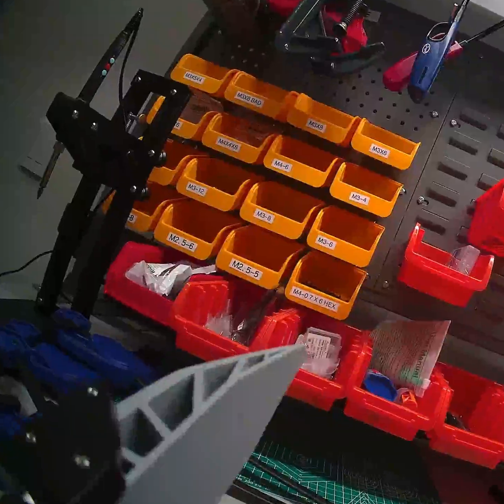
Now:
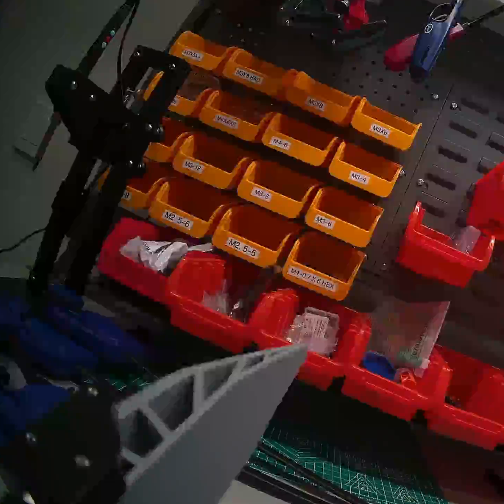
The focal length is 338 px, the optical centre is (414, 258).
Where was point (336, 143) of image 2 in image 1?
[337, 164]
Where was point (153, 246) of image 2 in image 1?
[158, 269]
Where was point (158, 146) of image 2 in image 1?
[162, 169]
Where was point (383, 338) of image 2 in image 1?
[384, 358]
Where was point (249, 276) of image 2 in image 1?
[252, 297]
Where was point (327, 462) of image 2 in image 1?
[329, 482]
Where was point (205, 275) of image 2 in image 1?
[209, 298]
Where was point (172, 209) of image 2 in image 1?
[176, 231]
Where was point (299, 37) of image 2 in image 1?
[299, 57]
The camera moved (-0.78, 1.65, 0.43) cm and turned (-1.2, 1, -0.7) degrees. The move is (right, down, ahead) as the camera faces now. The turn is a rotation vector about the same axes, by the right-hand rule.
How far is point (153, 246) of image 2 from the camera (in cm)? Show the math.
Match in image 1: (158, 269)
Lens distortion: too large to triangulate
Estimated depth ≈ 38.2 cm
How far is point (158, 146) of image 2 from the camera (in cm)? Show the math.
Match in image 1: (162, 169)
Lens distortion: too large to triangulate
Estimated depth ≈ 42.7 cm
